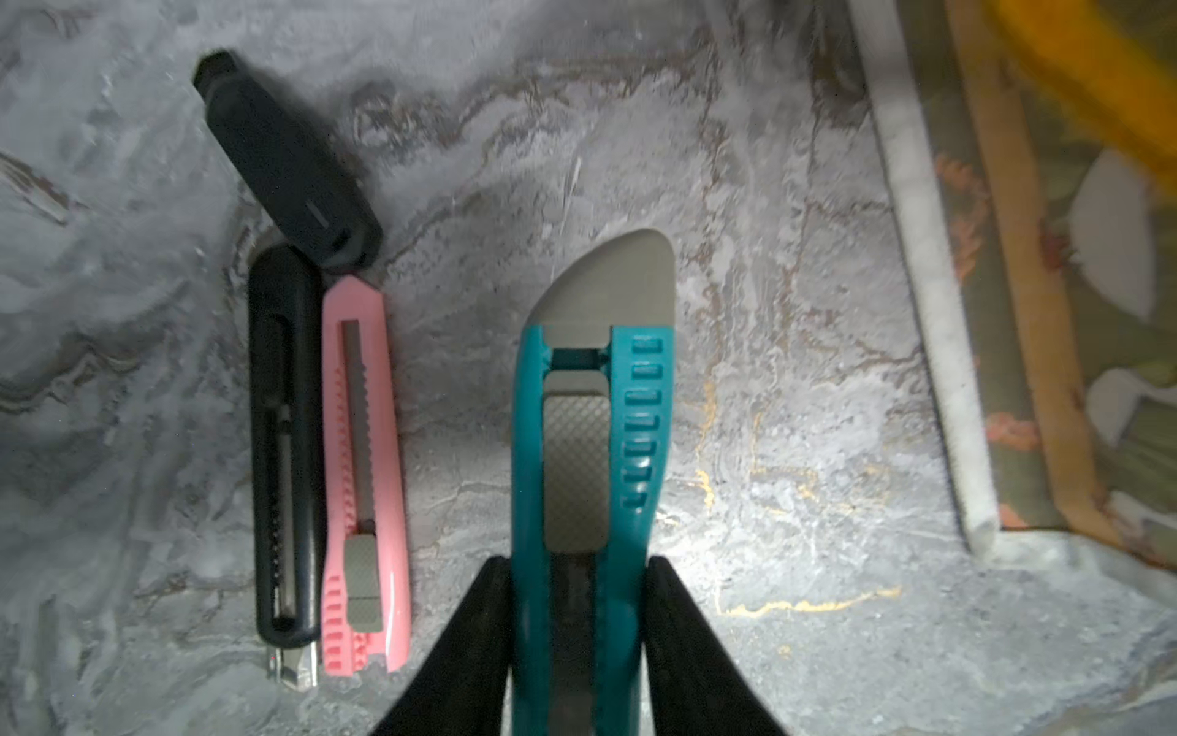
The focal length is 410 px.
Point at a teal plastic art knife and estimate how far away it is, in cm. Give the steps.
Location: (593, 446)
Edge pixels: (513, 480), (661, 485)
Span in pixels = sqrt((661 - 513)**2 + (485 - 480)**2) = 148 px
Physical span ~ 2.9 cm
Distance = focal length * physical span / span in pixels = 410 * 2.9 / 148 = 8.0 cm
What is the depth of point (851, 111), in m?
0.156
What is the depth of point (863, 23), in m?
0.156
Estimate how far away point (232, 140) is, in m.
0.161
